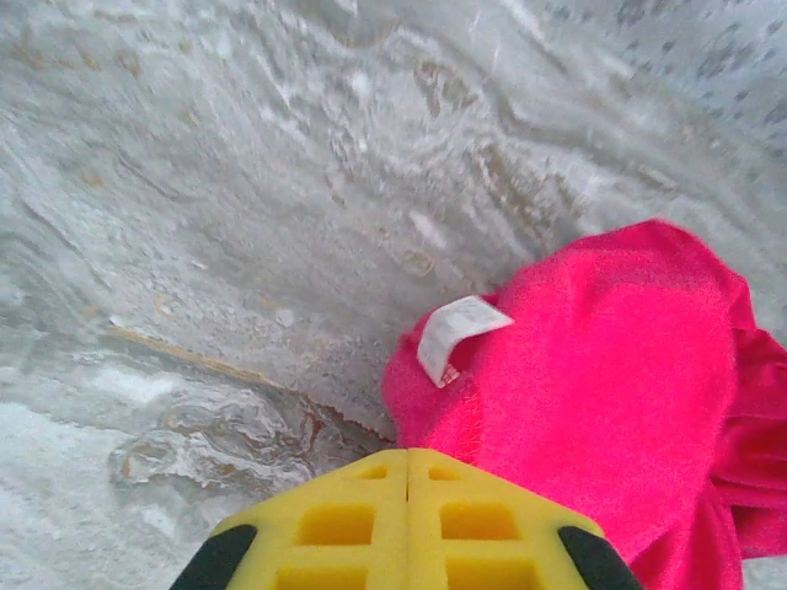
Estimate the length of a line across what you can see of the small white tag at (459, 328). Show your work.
Actual size ≈ 3.9 cm
Edges: (421, 364), (487, 303)
Size in the image = √((487 − 421)² + (364 − 303)²) = 90 px
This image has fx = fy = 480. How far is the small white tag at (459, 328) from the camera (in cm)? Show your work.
Depth = focal length × actual size / size in the image = 480 × 3.9 / 90 = 20.8 cm
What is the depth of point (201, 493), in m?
0.23
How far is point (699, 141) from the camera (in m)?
0.49
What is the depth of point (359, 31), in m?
0.34
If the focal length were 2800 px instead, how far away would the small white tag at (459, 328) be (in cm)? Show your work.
Depth = focal length × actual size / size in the image = 2800 × 3.9 / 90 = 121.3 cm
